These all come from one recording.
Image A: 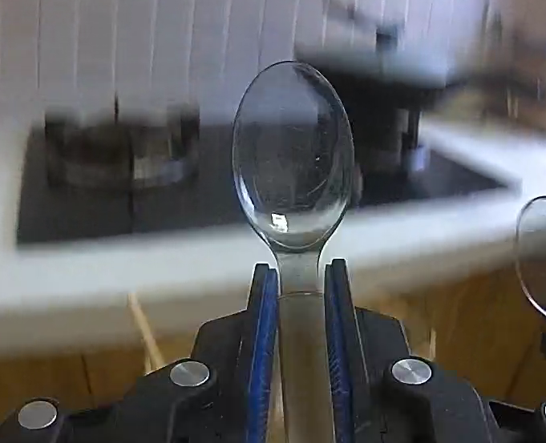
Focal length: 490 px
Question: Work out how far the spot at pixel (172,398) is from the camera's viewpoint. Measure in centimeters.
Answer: ~7.5 cm

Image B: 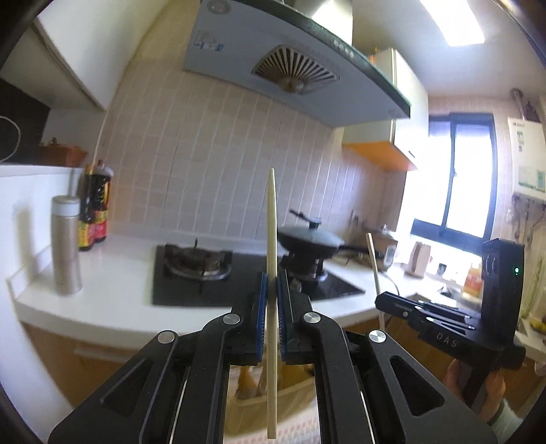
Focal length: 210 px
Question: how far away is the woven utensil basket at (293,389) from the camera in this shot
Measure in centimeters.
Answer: ~22.2 cm

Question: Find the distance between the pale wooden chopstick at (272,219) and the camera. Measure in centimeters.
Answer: ~15.4 cm

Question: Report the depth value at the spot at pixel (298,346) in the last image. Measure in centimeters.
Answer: ~6.5 cm

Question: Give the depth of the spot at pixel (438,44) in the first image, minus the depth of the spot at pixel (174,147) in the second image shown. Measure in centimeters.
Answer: 39.2 cm

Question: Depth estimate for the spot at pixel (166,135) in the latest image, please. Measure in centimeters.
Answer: ~73.2 cm

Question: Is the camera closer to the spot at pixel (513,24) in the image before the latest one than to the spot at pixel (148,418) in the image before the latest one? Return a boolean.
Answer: False

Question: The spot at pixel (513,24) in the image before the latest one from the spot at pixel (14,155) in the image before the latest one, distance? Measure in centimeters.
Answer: ~132.2 cm

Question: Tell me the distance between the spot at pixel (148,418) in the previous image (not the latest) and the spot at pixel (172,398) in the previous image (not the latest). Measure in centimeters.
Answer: ~0.6 cm

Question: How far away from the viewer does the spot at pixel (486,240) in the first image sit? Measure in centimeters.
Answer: ~58.4 cm

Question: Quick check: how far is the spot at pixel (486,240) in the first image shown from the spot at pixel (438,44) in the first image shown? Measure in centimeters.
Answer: ~76.0 cm

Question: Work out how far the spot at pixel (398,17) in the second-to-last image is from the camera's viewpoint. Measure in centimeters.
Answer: ~107.2 cm

